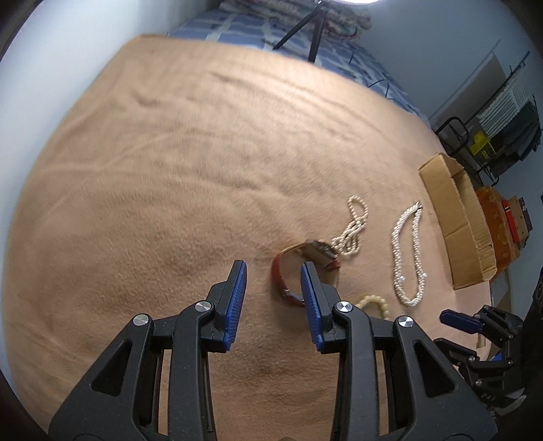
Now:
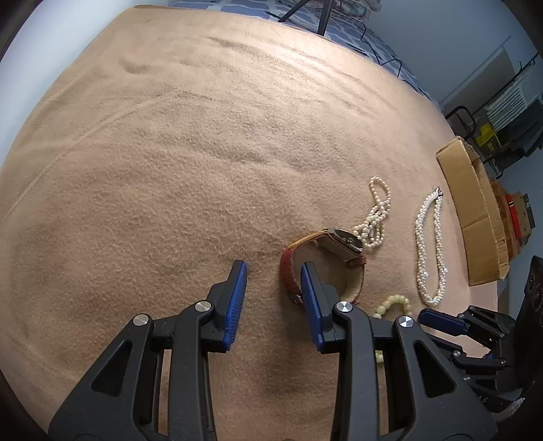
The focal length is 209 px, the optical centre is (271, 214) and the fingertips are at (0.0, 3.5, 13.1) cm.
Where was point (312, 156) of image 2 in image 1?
[298, 182]
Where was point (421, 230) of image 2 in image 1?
[397, 240]
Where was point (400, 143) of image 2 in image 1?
[381, 163]
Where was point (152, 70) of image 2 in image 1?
[162, 105]
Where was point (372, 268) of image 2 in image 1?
[349, 272]
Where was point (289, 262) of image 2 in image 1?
[278, 265]
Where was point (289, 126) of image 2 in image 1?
[279, 157]
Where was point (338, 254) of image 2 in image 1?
[318, 260]
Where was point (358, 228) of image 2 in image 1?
[336, 239]
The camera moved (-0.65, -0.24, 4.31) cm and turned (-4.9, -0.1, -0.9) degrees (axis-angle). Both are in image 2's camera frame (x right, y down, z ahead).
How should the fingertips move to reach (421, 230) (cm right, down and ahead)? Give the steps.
Same point in image 1: (397, 240)
Lens distortion: too large to triangulate
Depth ~ 19.1 cm
Right of the camera ~ 16.9 cm
Down from the camera ~ 1.8 cm
Offset = (right, down, depth) - fingertips = (16.9, 1.8, 19.1) - (0.0, 3.5, 13.1) = (16.9, -1.7, 6.0) cm
Between the fingers? no
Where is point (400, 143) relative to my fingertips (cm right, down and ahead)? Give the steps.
Same point in image 1: (381, 163)
Lens distortion: too large to triangulate
Depth ~ 25.0 cm
Right of the camera ~ 18.8 cm
Down from the camera ~ -10.4 cm
Offset = (right, down, depth) - fingertips = (18.8, -10.4, 25.0) - (0.0, 3.5, 13.1) = (18.8, -13.9, 11.9) cm
Between the fingers? no
